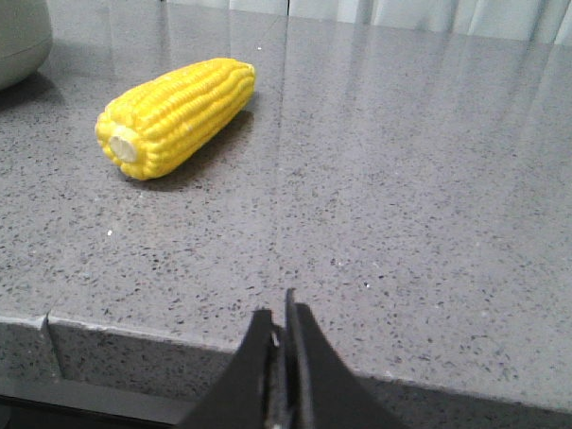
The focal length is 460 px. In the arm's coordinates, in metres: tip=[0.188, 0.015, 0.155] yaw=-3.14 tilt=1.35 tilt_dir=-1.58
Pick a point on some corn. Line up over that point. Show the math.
Corn: pixel (151, 128)
Going straight down, the gripper lands: below the picture
Gap right in the picture ≈ -0.069 m
Gap up in the picture ≈ 0.155 m
Picture right, in the arm's axes = (cos(yaw), sin(yaw)) = (cos(-3.14), sin(-3.14)) = (-1.000, -0.002)
Picture up, in the arm's axes = (-sin(yaw), cos(yaw)) = (0.002, -1.000)
Move = gap right * picture right + gap up * picture up = -0.069 * (-1.000, -0.002) + 0.155 * (0.002, -1.000) = (0.069, -0.155) m
Goal = tip + move = (0.188, 0.015) + (0.069, -0.155) = (0.257, -0.140) m
Distance to move = sqrt(0.069^2 + (-0.155)^2) = 0.170 m
Already lined up (within 0.02 m)? 0.170 >= 0.02, so no
